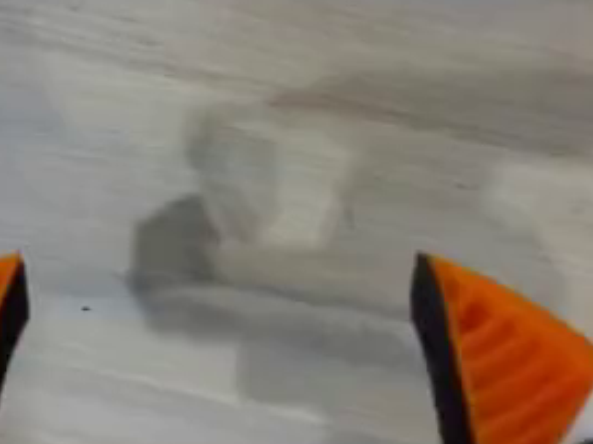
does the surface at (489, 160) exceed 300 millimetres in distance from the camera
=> yes
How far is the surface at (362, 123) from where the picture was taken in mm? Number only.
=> 372
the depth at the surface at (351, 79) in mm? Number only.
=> 369
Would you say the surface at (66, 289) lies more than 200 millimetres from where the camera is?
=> yes
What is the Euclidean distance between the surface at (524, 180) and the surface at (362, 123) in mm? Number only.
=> 78
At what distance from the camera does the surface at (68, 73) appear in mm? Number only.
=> 364
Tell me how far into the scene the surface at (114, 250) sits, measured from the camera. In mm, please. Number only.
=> 375
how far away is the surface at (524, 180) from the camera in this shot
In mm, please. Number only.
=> 378
